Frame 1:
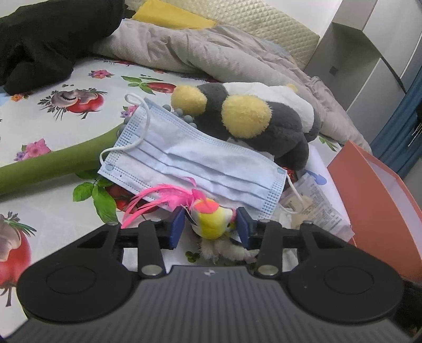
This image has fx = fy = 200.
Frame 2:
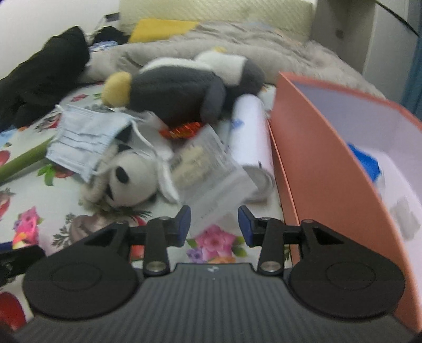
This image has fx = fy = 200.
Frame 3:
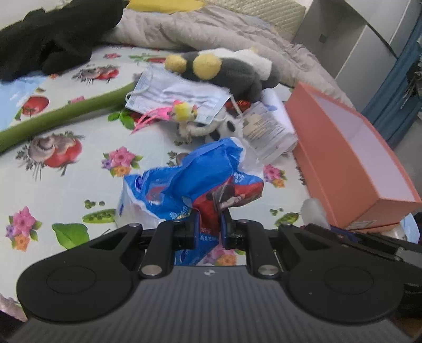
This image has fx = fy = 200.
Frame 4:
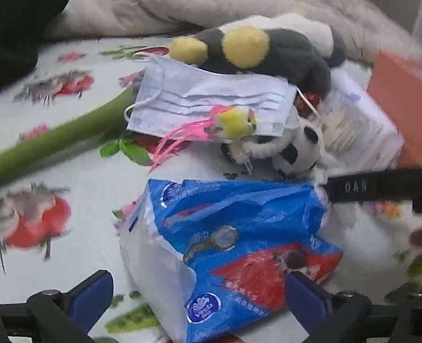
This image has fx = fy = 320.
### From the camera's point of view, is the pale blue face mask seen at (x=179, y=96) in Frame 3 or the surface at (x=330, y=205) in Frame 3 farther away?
pale blue face mask seen at (x=179, y=96) in Frame 3

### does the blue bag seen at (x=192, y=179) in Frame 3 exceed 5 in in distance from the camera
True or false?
True

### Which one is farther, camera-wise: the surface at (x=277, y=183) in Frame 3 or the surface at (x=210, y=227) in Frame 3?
surface at (x=277, y=183) in Frame 3

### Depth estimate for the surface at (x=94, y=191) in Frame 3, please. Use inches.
8.4

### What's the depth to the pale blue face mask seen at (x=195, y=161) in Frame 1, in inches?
7.7

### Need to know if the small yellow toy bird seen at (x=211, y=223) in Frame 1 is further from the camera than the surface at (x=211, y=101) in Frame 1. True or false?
False

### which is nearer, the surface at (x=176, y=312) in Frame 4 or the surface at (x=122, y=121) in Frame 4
surface at (x=176, y=312) in Frame 4

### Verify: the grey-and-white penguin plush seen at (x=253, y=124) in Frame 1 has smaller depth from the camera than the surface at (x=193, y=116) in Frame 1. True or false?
True

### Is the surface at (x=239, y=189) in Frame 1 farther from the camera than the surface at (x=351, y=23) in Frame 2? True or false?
False

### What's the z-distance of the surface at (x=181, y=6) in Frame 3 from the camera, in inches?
47.9

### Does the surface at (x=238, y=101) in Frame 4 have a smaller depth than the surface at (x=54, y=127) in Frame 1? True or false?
False

